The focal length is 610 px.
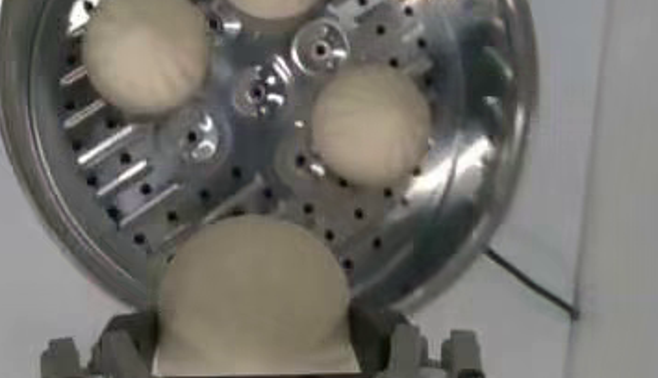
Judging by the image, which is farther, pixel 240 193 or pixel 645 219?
pixel 645 219

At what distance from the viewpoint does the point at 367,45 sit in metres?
0.414

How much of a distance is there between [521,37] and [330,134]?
0.386ft

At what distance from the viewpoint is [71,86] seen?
36.1 cm

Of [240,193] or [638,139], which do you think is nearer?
[240,193]

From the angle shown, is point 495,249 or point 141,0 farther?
point 495,249

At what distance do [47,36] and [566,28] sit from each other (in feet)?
1.595

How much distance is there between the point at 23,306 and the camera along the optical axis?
481mm

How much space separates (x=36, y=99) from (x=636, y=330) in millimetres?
528

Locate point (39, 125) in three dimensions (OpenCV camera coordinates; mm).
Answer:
(-175, -39, 349)

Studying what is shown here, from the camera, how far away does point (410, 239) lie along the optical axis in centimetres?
40.7

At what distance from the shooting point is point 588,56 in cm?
62.9

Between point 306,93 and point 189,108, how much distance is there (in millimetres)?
77

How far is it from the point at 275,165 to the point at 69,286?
0.229 m

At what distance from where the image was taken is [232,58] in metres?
0.390

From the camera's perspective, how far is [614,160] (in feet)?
2.061

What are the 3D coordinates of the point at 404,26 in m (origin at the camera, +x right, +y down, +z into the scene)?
(0.049, -0.109, 0.421)

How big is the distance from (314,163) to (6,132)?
0.193 metres

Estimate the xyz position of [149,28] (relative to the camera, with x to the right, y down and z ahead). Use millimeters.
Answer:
(-101, -90, 332)

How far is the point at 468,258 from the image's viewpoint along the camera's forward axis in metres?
0.353

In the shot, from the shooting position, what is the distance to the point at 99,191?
363mm

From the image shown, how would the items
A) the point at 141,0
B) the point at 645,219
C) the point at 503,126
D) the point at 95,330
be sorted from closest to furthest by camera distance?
the point at 141,0 → the point at 503,126 → the point at 95,330 → the point at 645,219

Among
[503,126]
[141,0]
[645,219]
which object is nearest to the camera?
[141,0]
